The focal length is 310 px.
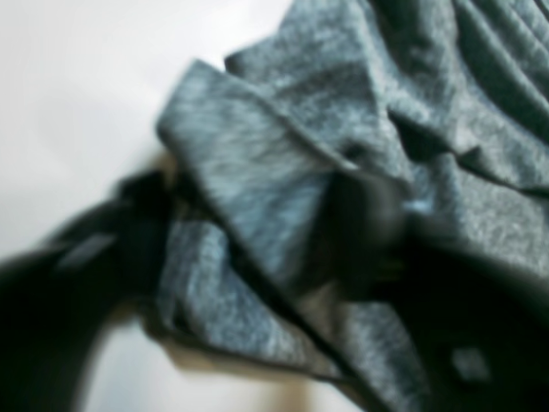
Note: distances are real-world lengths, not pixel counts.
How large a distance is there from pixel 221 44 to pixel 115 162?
0.068 m

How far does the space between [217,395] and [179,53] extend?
0.137 metres

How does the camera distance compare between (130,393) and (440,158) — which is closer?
(130,393)

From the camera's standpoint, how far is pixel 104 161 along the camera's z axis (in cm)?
11.5

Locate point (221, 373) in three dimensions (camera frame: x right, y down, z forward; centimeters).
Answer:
(-2.0, 6.1, 11.1)

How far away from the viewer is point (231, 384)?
0.367 ft

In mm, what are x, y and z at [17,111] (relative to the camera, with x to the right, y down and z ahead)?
(-97, -36, 111)

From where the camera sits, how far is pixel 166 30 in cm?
13.0

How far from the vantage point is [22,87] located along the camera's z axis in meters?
0.112

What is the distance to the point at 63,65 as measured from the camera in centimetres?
11.7

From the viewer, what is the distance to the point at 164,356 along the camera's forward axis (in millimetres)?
109

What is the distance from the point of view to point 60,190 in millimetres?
110

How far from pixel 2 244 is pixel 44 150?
0.121ft

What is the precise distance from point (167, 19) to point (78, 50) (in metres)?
0.039

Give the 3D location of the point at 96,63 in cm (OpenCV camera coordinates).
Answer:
(-7.2, -5.8, 12.1)

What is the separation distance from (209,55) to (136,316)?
0.109 m

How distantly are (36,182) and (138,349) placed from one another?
0.234ft

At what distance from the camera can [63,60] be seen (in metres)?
0.118

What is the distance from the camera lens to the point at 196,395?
11.1cm
